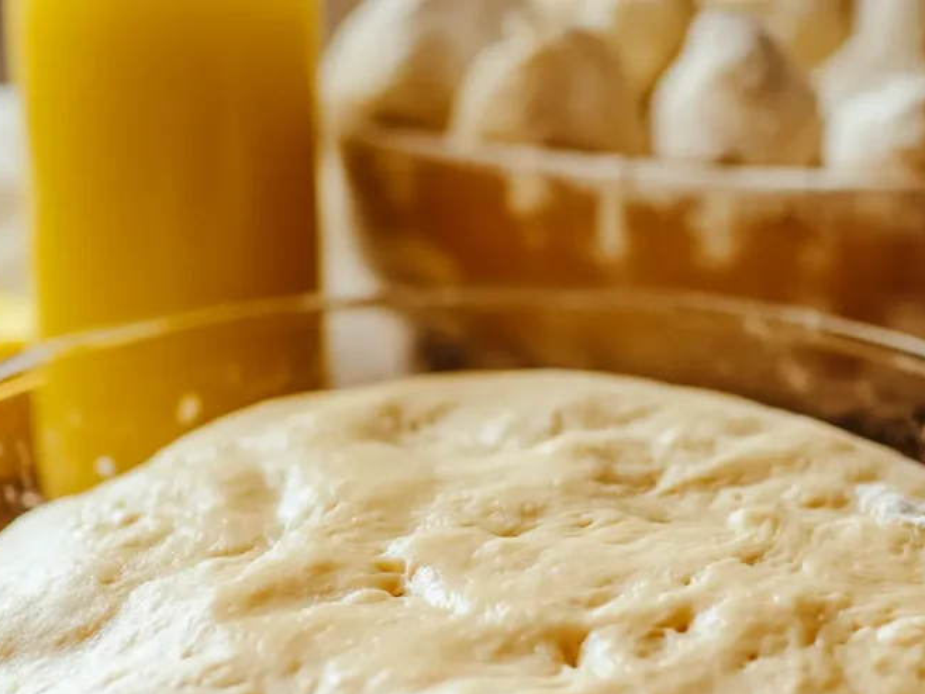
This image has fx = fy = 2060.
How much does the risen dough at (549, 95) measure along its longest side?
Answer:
About 4.3 cm.
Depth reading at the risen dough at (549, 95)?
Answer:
About 48.3 cm.
